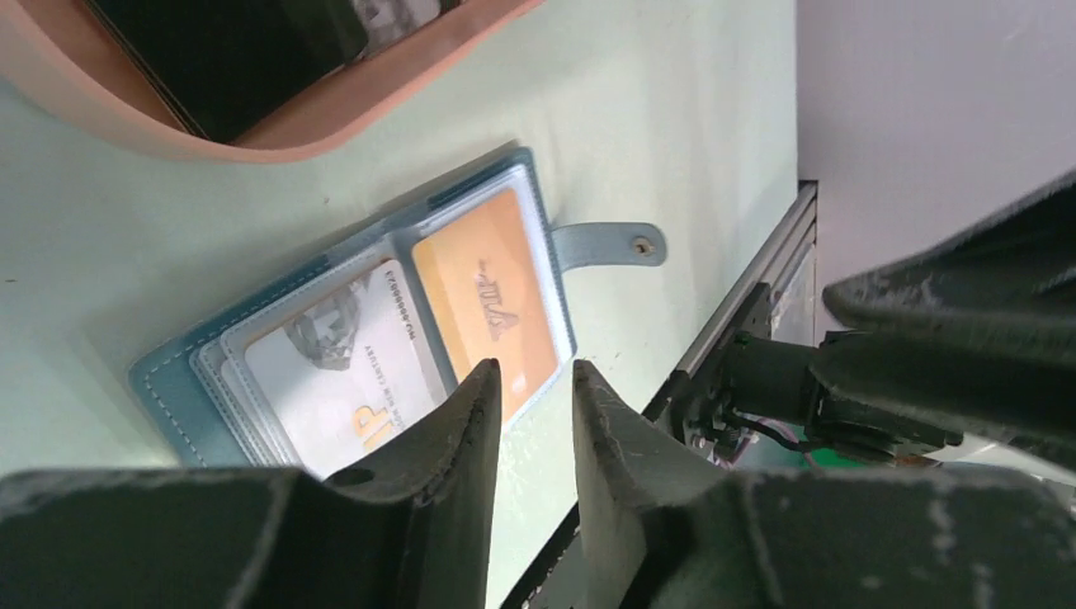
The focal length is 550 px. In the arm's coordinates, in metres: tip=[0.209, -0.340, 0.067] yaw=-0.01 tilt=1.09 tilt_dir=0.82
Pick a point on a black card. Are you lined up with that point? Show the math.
Black card: pixel (217, 52)
Where the gripper would land if lowered straight down: (417, 346)
Error right in the image ≈ -0.055 m
Error up in the image ≈ 0.079 m
Image right, in the arm's axes = (cos(yaw), sin(yaw)) = (cos(-0.01), sin(-0.01)) = (1.000, -0.010)
Image up, in the arm's axes = (-sin(yaw), cos(yaw)) = (0.010, 1.000)
Move = error right × image right + error up × image up = -0.055 × (1.000, -0.010) + 0.079 × (0.010, 1.000) = (-0.054, 0.080) m
Goal = tip + move = (0.209, -0.340) + (-0.054, 0.080) = (0.155, -0.260) m
Length of the move = √((-0.054)² + 0.080²) = 0.097 m
Lined up (within 0.02 m)? 0.097 ≥ 0.02, so no
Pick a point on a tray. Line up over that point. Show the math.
Tray: pixel (292, 133)
Where the gripper would land if lowered straight down: (417, 346)
Error right in the image ≈ -0.049 m
Error up in the image ≈ 0.061 m
Image right, in the arm's axes = (cos(yaw), sin(yaw)) = (cos(-0.01), sin(-0.01)) = (1.000, -0.010)
Image up, in the arm's axes = (-sin(yaw), cos(yaw)) = (0.010, 1.000)
Move = error right × image right + error up × image up = -0.049 × (1.000, -0.010) + 0.061 × (0.010, 1.000) = (-0.048, 0.061) m
Goal = tip + move = (0.209, -0.340) + (-0.048, 0.061) = (0.161, -0.279) m
Length of the move = √((-0.048)² + 0.061²) = 0.078 m
Lined up to begin with (within 0.02 m)? 0.078 ≥ 0.02, so no
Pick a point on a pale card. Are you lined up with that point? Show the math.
Pale card: pixel (330, 368)
Where the gripper would land if lowered straight down: (417, 346)
Error right in the image ≈ -0.032 m
Error up in the image ≈ 0.000 m
Image right, in the arm's axes = (cos(yaw), sin(yaw)) = (cos(-0.01), sin(-0.01)) = (1.000, -0.010)
Image up, in the arm's axes = (-sin(yaw), cos(yaw)) = (0.010, 1.000)
Move = error right × image right + error up × image up = -0.032 × (1.000, -0.010) + 0.000 × (0.010, 1.000) = (-0.032, 0.000) m
Goal = tip + move = (0.209, -0.340) + (-0.032, 0.000) = (0.177, -0.340) m
Length of the move = √((-0.032)² + 0.000²) = 0.032 m
Lined up (within 0.02 m)? 0.032 ≥ 0.02, so no
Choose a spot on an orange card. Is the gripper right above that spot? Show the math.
Orange card: pixel (489, 298)
Where the gripper would land if lowered straight down: (417, 346)
Error right in the image ≈ 0.034 m
Error up in the image ≈ 0.011 m
Image right, in the arm's axes = (cos(yaw), sin(yaw)) = (cos(-0.01), sin(-0.01)) = (1.000, -0.010)
Image up, in the arm's axes = (-sin(yaw), cos(yaw)) = (0.010, 1.000)
Move = error right × image right + error up × image up = 0.034 × (1.000, -0.010) + 0.011 × (0.010, 1.000) = (0.034, 0.011) m
Goal = tip + move = (0.209, -0.340) + (0.034, 0.011) = (0.243, -0.329) m
Length of the move = √(0.034² + 0.011²) = 0.036 m
Lined up (within 0.02 m)? 0.036 ≥ 0.02, so no
